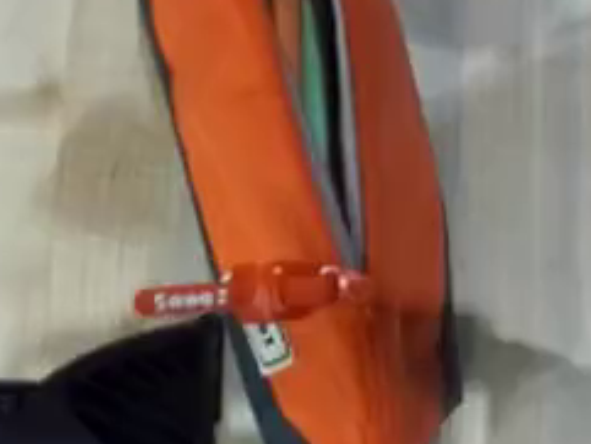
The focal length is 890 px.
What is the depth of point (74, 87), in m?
0.366
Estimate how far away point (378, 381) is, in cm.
26.3
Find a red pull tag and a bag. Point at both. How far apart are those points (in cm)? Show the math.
Red pull tag: pixel (268, 293), depth ≈ 25.1 cm
Bag: pixel (273, 30), depth ≈ 26.6 cm
Gap in the image plane ≈ 7.8 cm
Depth gap = 26.6 - 25.1 = 1.5 cm
Total distance = √(gap in the image plane² + depth gap²) = √(7.8² + 1.5²) = 7.9 cm
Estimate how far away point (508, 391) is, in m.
0.342
